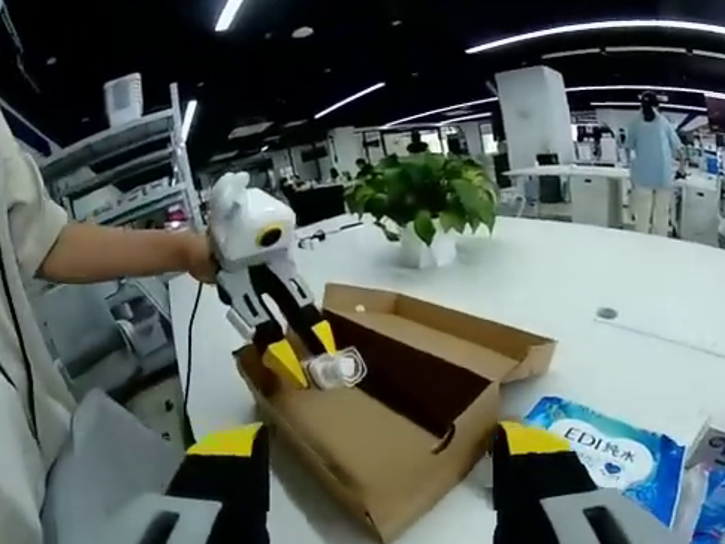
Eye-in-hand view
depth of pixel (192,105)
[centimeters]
It's 352.1 centimeters away.
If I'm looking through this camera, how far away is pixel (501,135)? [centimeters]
522.6 centimeters.
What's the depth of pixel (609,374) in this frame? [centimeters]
That's 29.4 centimeters.
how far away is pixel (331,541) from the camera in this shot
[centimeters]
Roughly 20.1 centimeters from the viewpoint.
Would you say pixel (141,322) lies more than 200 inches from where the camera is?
no
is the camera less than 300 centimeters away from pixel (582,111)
no
